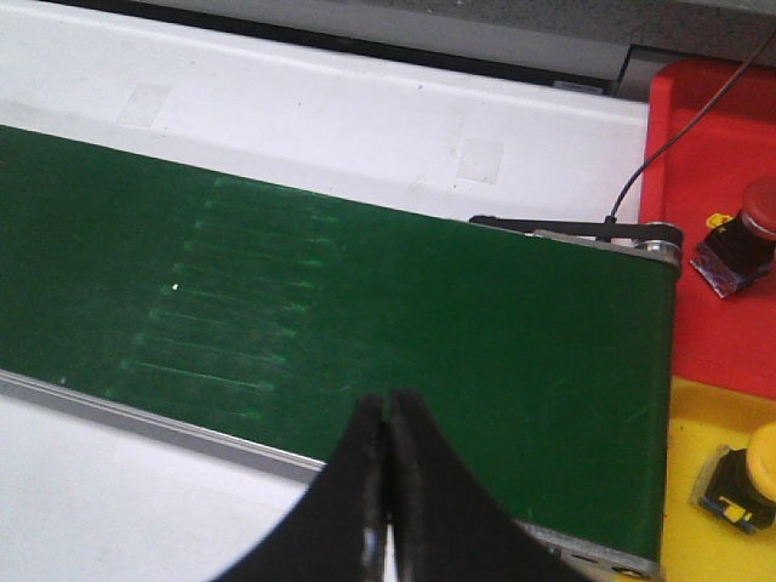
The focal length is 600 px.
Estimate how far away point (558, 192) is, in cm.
43.1
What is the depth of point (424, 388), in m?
0.291
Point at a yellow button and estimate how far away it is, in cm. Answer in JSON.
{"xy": [758, 466], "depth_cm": 26.3}
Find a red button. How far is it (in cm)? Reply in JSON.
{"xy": [758, 212], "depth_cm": 32.7}
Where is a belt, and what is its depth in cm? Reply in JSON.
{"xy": [365, 279], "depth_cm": 32.2}
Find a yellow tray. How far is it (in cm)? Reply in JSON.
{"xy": [715, 418], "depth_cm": 34.2}
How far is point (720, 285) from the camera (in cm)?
37.8
